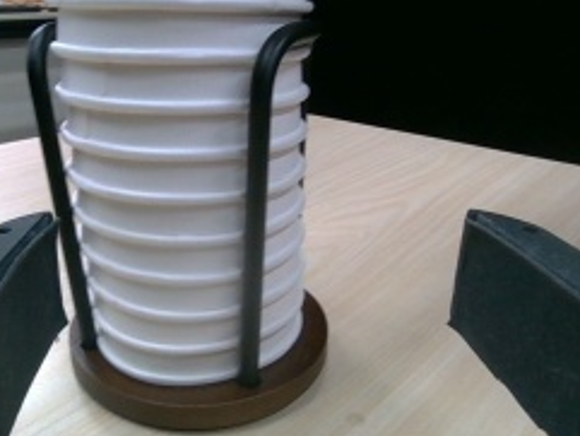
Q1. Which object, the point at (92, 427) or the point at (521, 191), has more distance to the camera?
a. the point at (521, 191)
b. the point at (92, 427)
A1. a

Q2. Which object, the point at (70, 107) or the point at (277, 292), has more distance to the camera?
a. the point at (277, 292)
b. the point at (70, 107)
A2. a

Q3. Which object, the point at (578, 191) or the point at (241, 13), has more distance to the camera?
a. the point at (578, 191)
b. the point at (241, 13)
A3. a

